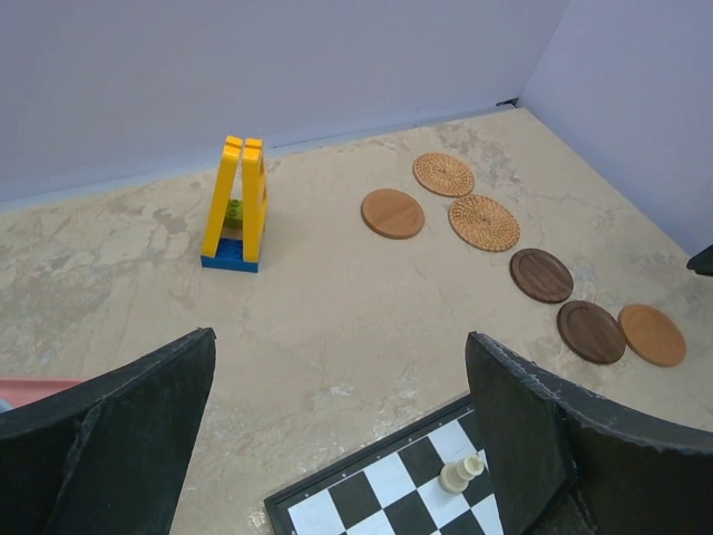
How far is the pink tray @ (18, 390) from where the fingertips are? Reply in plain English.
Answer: Looks like 15.3 inches.
